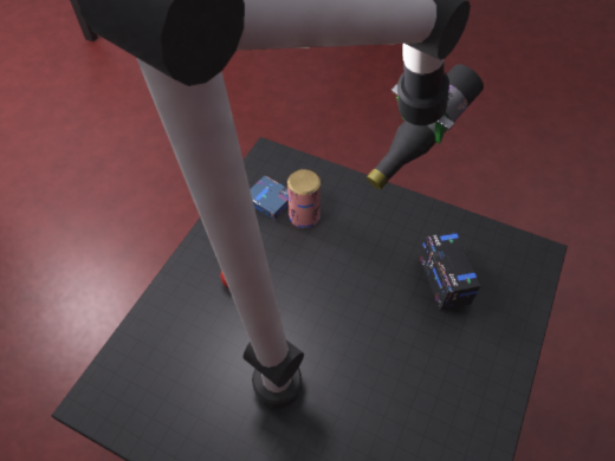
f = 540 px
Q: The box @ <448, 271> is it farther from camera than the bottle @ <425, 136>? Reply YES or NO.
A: YES
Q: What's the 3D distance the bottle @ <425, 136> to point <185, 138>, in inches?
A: approx 20.7 in
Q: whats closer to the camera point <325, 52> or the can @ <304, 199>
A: The can @ <304, 199>, by the look of it.
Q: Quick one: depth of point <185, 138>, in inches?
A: Estimated at 14.9 in.
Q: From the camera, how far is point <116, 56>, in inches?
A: Roughly 98.8 in from the viewpoint.
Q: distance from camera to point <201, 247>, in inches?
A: About 44.4 in from the camera.
